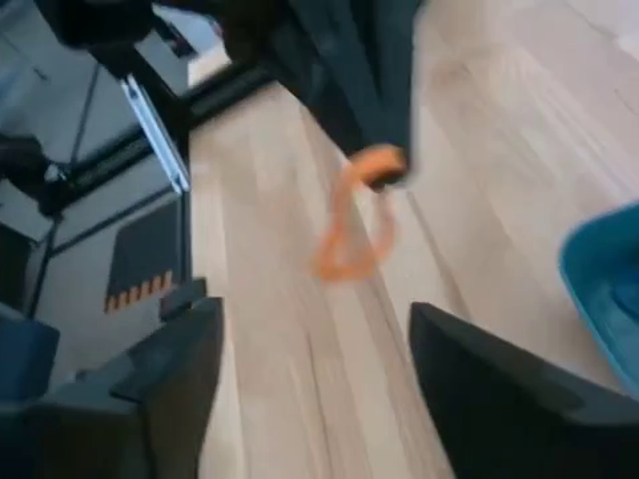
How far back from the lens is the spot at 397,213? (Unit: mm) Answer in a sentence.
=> The spot at 397,213 has a depth from the camera of 368 mm.
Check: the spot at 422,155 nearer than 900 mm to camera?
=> Yep
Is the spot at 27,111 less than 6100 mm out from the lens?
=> Yep
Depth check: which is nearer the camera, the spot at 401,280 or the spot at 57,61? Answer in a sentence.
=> When the spot at 401,280 and the spot at 57,61 are compared by distance to the camera, the closer is the spot at 401,280.
